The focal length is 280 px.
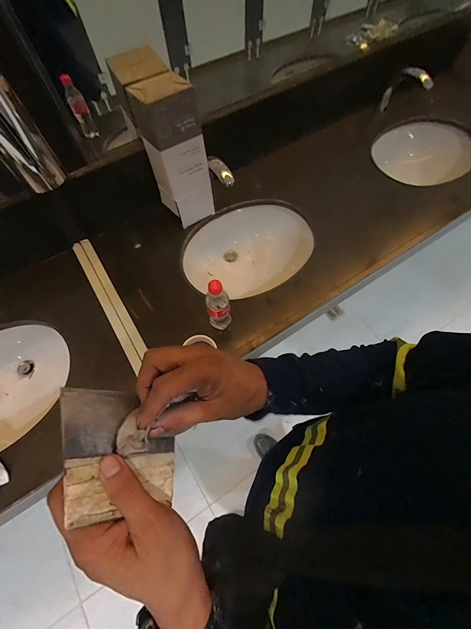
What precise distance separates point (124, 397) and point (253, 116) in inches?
40.30

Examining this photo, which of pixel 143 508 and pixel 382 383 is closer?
pixel 143 508

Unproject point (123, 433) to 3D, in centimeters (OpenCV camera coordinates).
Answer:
(-9.6, 10.2, 23.6)

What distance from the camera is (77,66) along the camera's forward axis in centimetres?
113.4

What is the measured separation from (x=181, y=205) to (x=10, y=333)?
685 mm

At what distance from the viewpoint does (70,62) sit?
43.41 inches

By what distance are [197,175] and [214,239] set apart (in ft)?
0.97

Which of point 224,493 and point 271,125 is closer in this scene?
point 271,125

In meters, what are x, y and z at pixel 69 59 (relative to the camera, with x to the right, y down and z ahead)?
(-0.660, -1.012, 1.098)

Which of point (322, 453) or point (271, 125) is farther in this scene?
point (271, 125)

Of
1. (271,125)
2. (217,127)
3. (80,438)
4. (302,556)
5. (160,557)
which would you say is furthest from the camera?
(217,127)

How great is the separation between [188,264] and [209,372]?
823 millimetres

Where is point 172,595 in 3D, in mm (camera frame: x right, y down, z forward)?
(-46, 202, 199)

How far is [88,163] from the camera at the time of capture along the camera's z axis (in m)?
0.72

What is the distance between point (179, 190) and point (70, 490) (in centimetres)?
74.2

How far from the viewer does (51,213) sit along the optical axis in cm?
81.6

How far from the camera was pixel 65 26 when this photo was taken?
1.02 meters

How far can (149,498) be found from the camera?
0.21m

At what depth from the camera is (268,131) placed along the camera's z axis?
0.98 m

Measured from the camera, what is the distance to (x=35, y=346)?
0.93 m

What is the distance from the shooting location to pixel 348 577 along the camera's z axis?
30.9 centimetres

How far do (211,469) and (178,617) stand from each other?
3.899 feet

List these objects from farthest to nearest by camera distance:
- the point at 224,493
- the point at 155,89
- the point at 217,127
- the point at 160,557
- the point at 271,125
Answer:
the point at 224,493
the point at 217,127
the point at 271,125
the point at 155,89
the point at 160,557
